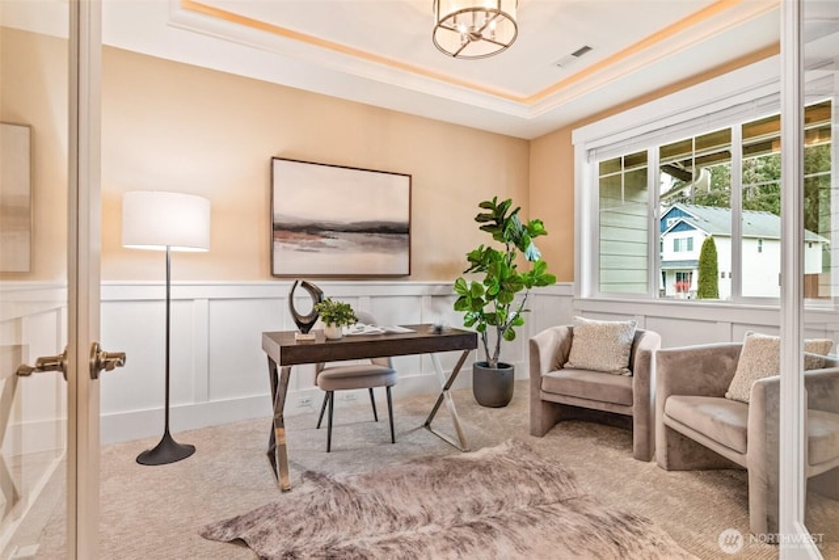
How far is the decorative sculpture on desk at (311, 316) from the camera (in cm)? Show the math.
Opposite edges: (305, 280), (305, 334)
Actual span ≈ 31.5 cm
Span in pixels = 334 − 280 = 54 px
Focal length ≈ 410 px
Distance = focal length × actual span ÷ span in pixels = 410 × 31.5 ÷ 54 = 239.2 cm
